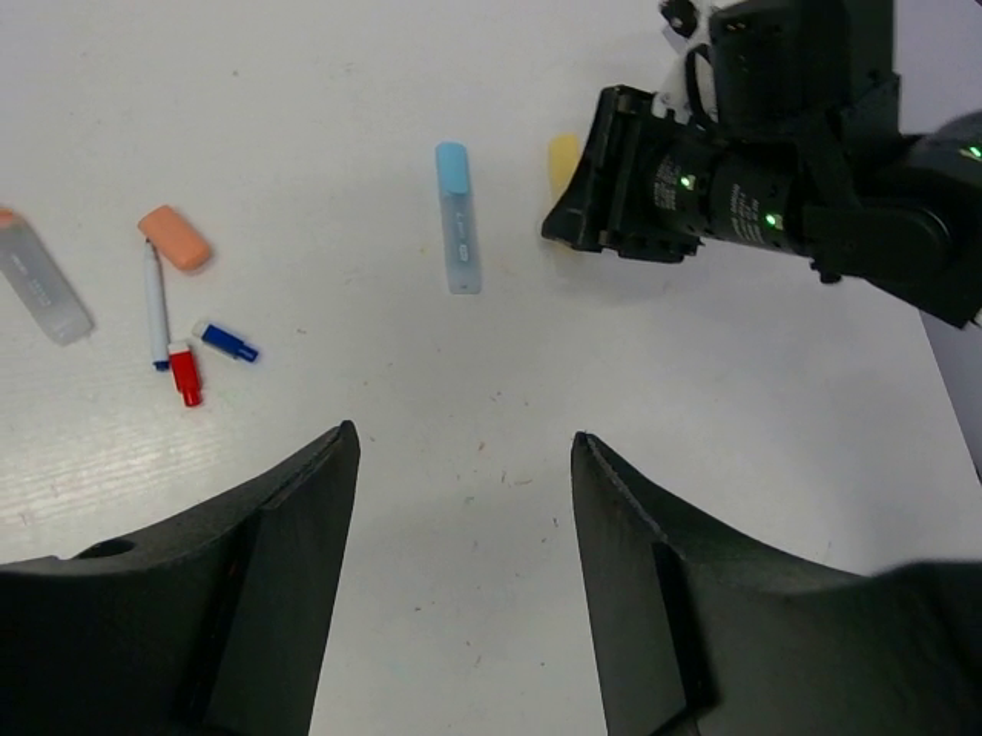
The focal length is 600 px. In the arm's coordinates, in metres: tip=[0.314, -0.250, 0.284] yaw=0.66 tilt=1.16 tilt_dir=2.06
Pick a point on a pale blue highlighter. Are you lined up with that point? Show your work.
Pale blue highlighter: at (451, 154)
Where the gripper would land if it went straight down: (335, 491)
Offset right in the picture ~ 0.064 m
Offset up in the picture ~ 0.253 m
Picture right, in the arm's axes = (cos(yaw), sin(yaw)) = (cos(0.66), sin(0.66)) = (0.790, 0.613)
Picture up, in the arm's axes = (-sin(yaw), cos(yaw)) = (-0.613, 0.790)
Move = offset right * picture right + offset up * picture up = 0.064 * (0.790, 0.613) + 0.253 * (-0.613, 0.790) = (-0.105, 0.239) m
New position = tip + move = (0.314, -0.250) + (-0.105, 0.239) = (0.209, -0.011) m
Length of the move = sqrt((-0.105)**2 + 0.239**2) = 0.261 m
Lined up (within 0.02 m)? 0.261 >= 0.02, so no
